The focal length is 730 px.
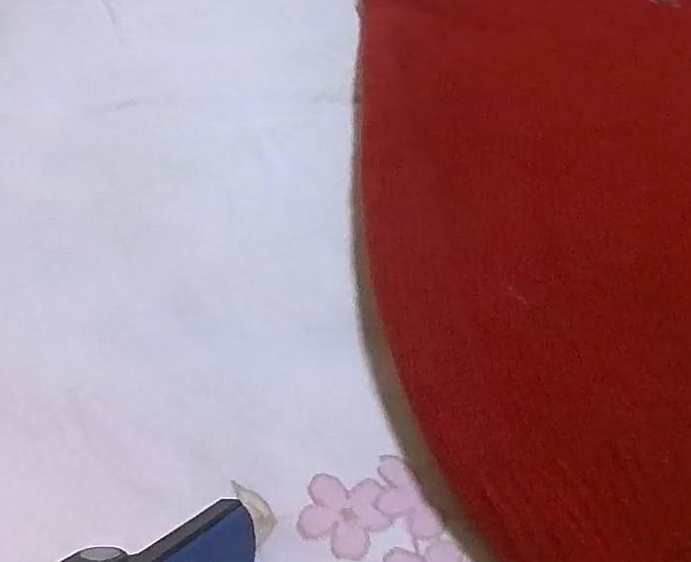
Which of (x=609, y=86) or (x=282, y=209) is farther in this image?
(x=609, y=86)

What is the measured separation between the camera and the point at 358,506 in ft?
0.508

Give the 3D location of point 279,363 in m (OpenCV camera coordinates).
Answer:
(-0.017, 0.020, 0.180)

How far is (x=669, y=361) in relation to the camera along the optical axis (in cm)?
16.8

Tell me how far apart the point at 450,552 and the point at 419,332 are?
52mm

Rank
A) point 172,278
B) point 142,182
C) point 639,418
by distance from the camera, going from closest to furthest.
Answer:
1. point 639,418
2. point 172,278
3. point 142,182

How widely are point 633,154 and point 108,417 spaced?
17.5cm

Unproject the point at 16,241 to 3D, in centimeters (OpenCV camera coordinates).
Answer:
(-10.2, -1.3, 20.9)

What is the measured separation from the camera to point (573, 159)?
22.0cm

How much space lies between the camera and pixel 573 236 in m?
0.197

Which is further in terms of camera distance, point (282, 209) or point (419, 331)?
point (282, 209)

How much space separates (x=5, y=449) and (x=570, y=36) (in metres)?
0.247

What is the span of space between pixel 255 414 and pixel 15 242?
3.93 inches

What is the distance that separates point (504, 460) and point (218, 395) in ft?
0.227

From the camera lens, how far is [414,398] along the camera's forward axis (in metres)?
0.161

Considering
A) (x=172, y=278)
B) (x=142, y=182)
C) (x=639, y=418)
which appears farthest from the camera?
(x=142, y=182)

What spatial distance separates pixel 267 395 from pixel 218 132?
10.5 centimetres

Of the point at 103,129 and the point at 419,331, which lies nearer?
the point at 419,331

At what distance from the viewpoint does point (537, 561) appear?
13.6 centimetres

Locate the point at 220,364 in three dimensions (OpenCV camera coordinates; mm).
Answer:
(-31, 20, 180)

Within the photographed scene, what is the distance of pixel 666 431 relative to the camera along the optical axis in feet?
0.507

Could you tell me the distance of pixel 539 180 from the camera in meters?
0.213

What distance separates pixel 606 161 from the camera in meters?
0.219
